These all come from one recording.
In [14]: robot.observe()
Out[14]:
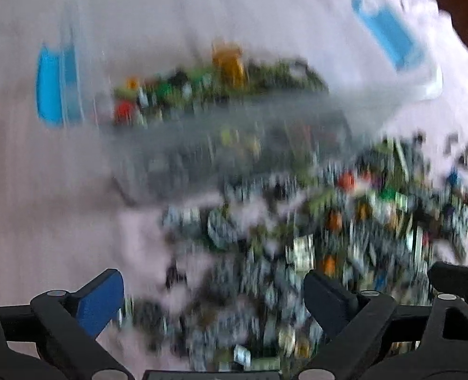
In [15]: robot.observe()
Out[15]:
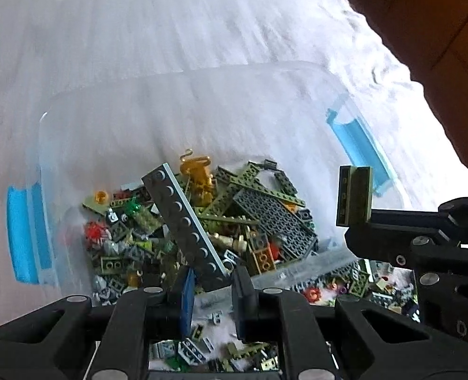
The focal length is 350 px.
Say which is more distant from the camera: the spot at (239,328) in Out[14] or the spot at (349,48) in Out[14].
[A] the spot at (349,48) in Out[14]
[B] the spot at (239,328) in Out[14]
A

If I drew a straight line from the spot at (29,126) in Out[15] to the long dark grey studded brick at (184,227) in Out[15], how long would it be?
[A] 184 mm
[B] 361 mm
B

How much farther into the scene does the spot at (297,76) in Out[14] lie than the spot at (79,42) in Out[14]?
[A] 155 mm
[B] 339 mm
A

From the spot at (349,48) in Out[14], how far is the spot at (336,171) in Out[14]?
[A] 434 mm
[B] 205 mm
B

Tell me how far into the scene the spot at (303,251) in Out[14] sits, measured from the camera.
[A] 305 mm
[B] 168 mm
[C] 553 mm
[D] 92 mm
A

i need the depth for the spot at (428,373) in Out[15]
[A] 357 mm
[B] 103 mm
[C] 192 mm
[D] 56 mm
D

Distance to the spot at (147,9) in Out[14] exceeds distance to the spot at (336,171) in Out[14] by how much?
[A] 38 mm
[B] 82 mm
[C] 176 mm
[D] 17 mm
B

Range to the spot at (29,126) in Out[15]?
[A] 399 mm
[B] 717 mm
A

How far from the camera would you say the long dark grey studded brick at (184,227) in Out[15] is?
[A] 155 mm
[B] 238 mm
A

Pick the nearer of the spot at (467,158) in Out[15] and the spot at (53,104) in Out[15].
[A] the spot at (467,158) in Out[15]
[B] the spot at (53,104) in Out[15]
B

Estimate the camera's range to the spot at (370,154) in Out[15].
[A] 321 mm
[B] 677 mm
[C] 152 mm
A

